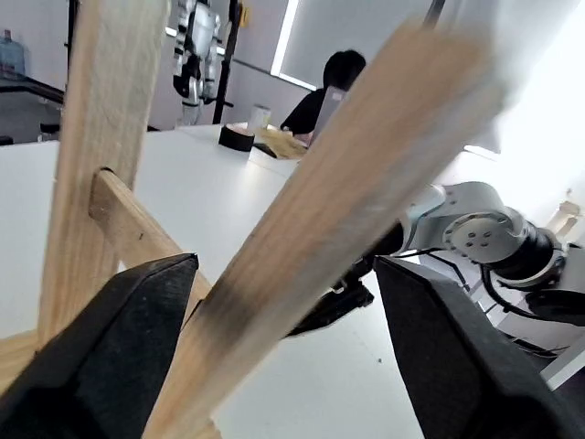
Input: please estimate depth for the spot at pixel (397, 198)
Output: Approximately 7.7 cm
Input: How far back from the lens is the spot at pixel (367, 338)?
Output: Approximately 33.1 cm
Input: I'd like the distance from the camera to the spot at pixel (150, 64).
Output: Approximately 13.8 cm
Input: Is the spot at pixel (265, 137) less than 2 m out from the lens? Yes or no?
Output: Yes
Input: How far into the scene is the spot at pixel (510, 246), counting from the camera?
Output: Approximately 26.7 cm
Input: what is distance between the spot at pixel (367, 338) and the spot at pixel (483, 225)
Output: Approximately 17.4 cm
